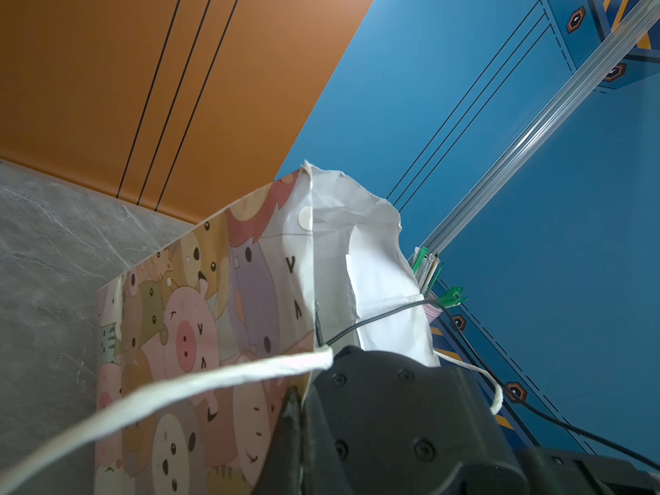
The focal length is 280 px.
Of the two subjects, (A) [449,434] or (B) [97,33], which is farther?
(B) [97,33]

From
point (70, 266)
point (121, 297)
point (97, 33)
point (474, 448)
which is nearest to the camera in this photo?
point (474, 448)

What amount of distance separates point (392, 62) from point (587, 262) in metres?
0.613

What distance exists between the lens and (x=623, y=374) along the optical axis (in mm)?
630

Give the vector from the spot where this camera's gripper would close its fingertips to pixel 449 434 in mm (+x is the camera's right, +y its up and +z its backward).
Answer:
(50, -9, -4)

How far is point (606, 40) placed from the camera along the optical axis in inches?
29.16

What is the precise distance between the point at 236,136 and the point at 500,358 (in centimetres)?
81.5

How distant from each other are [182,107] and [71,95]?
166mm

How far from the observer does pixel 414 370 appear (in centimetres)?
12.1

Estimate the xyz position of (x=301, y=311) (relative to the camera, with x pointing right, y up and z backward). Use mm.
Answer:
(-11, -21, -98)

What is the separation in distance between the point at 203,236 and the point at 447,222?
91.1 cm

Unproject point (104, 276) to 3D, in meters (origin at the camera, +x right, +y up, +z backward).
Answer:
(-0.324, -0.039, -0.366)

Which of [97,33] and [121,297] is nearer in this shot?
[121,297]

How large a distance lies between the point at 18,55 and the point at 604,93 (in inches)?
48.44

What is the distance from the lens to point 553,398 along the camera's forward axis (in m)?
0.685

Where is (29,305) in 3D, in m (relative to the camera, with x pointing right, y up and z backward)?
(-0.345, -0.062, -0.285)

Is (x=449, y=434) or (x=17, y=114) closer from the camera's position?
(x=449, y=434)

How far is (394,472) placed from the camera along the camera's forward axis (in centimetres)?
9.0

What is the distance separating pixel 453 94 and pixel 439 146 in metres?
0.117

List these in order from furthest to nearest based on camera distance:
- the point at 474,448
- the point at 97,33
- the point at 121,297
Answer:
1. the point at 97,33
2. the point at 121,297
3. the point at 474,448

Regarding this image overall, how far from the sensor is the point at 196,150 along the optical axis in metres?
0.530

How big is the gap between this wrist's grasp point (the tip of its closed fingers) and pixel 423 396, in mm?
49

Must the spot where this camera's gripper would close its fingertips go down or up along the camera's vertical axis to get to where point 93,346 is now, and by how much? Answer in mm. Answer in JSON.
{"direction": "down", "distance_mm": 59}

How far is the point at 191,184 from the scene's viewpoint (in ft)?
1.854

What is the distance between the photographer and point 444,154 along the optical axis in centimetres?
77.9

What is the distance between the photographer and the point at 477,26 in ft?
1.997

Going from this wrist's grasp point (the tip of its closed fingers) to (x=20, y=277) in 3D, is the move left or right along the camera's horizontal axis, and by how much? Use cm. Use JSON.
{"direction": "left", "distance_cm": 36.1}
